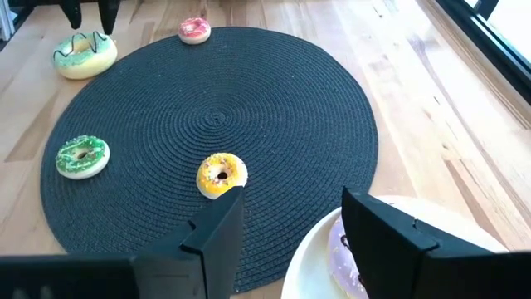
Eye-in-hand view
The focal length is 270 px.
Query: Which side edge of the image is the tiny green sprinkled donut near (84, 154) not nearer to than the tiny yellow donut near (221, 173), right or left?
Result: right
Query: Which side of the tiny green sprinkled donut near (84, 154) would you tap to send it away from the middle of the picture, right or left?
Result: right
